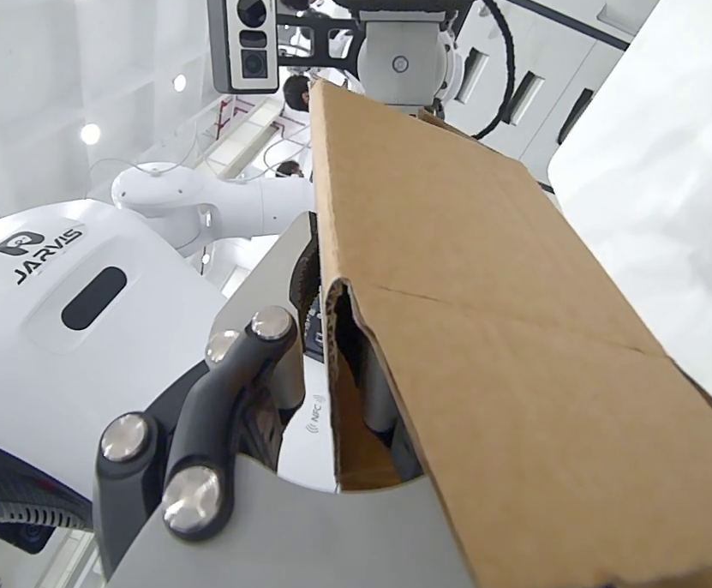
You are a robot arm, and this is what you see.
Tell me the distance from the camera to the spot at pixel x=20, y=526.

roughly 461 millimeters

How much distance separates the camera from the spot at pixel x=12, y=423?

roughly 300 millimeters

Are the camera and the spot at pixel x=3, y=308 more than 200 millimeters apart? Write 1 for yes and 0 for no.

1

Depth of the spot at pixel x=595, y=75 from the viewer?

roughly 790 millimeters

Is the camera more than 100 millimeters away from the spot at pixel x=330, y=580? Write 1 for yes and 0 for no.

0

